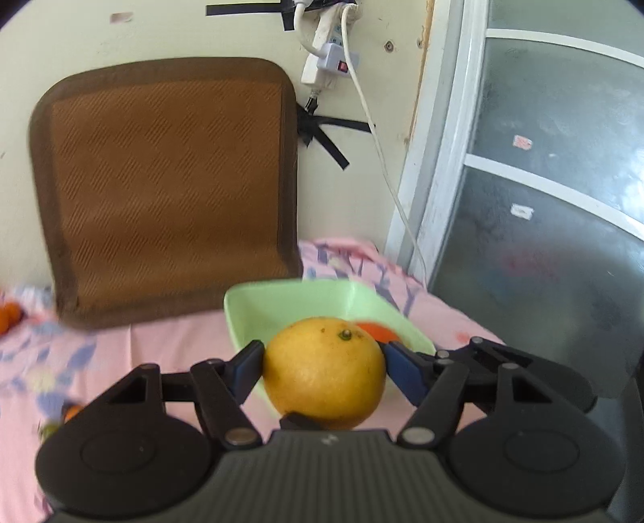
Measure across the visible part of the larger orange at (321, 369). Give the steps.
Physical size: about 5.5 cm
Opposite edges: (265, 352), (383, 389)
Apparent size = sqrt((383 - 265)^2 + (389 - 352)^2) = 124 px
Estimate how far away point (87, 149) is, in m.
0.252
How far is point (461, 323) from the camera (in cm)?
41.1
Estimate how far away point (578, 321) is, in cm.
35.4
